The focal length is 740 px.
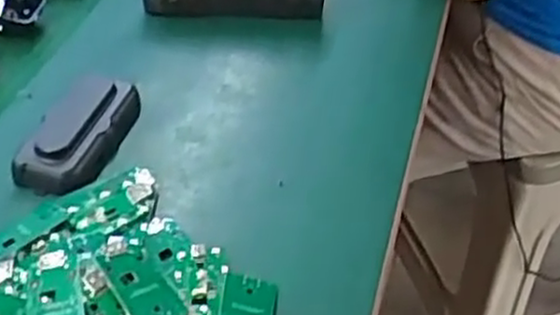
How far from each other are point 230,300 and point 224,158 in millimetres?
131

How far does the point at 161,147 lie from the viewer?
0.528 metres

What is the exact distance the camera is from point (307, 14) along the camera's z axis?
65.5cm

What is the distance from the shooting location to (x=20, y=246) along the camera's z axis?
452 mm

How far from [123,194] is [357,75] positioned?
21.1cm

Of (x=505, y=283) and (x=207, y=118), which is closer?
(x=207, y=118)

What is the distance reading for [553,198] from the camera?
919 millimetres

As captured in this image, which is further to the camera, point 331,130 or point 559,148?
point 559,148

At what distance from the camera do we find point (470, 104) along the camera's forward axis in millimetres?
869

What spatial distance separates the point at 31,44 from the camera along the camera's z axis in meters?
0.627

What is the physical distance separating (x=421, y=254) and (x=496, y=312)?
5.88 inches

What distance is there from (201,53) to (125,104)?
105 mm

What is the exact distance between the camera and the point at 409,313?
1158 millimetres

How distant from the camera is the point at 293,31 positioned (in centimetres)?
64.9

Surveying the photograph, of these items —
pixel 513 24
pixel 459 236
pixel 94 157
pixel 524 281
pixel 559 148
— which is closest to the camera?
pixel 94 157

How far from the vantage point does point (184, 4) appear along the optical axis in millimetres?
632

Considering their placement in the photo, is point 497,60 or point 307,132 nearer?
point 307,132

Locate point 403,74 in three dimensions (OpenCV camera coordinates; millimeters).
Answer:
(101, -68, 593)

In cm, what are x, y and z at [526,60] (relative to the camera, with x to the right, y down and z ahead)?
(27.8, -11.0, 81.3)

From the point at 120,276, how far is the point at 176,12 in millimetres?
285

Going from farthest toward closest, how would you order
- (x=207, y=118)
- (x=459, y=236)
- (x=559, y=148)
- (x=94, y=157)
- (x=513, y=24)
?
(x=459, y=236) → (x=559, y=148) → (x=513, y=24) → (x=207, y=118) → (x=94, y=157)

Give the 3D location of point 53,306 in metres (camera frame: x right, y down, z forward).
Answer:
(-0.126, 0.083, 0.418)
